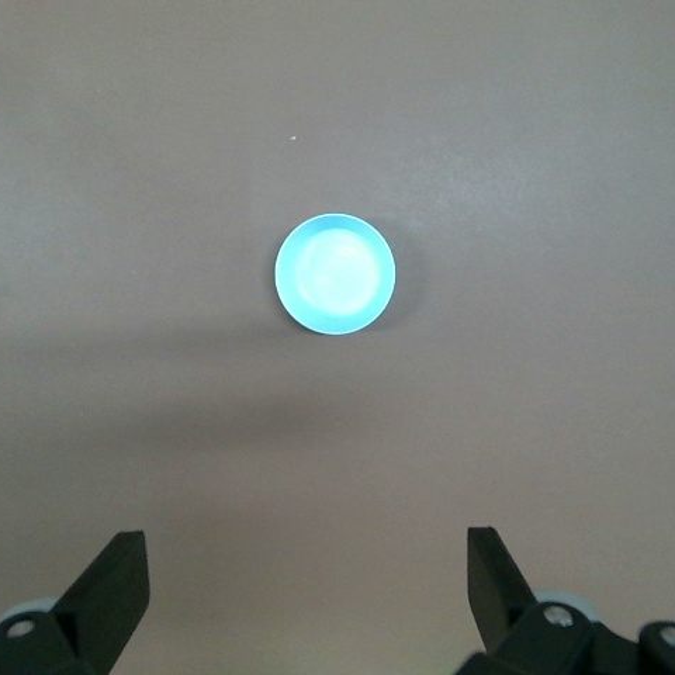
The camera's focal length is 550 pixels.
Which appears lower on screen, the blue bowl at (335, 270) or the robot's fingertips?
The robot's fingertips

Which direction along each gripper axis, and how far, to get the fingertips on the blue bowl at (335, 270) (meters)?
Right 0.006 m / up 0.084 m / forward 0.425 m

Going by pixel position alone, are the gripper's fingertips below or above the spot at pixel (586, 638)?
Above

